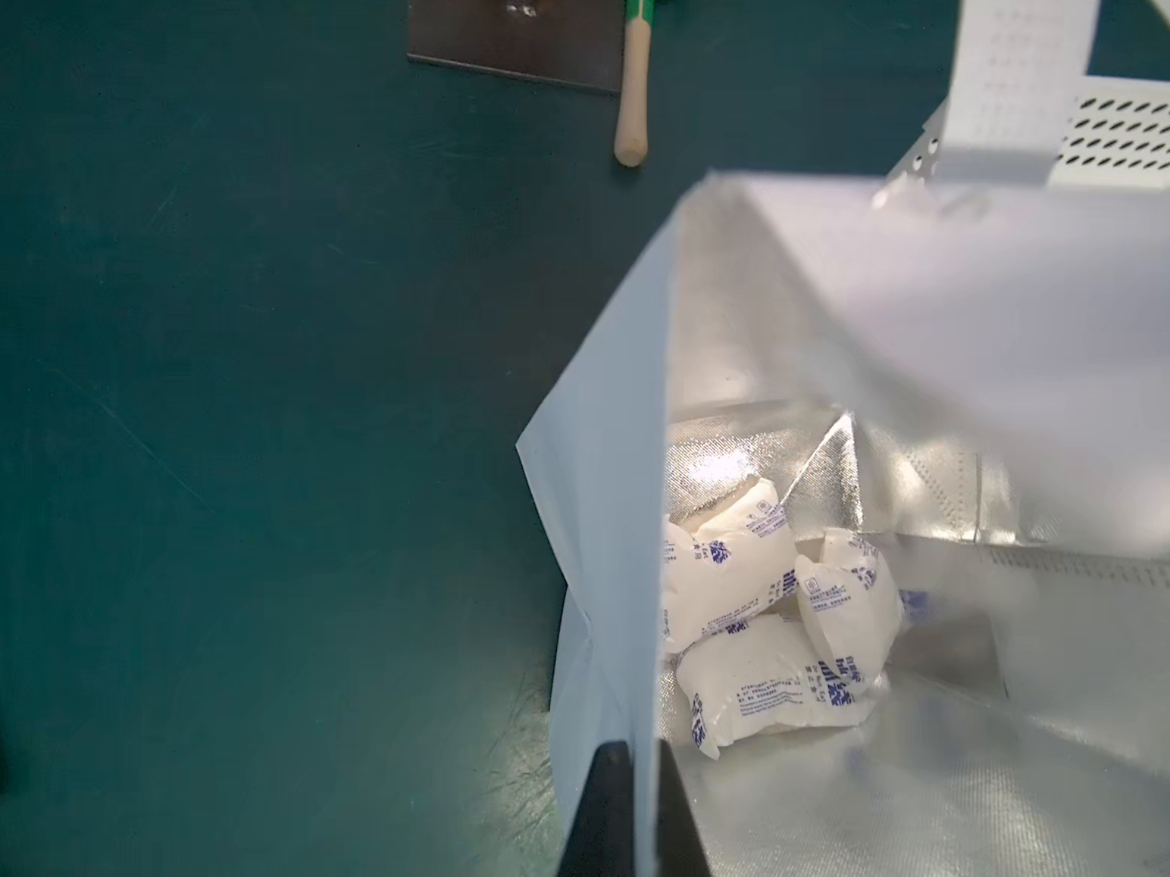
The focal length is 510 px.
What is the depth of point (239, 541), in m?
0.280
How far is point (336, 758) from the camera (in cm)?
27.9
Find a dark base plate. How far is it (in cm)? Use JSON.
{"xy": [467, 29], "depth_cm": 32.7}
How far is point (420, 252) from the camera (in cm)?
31.1
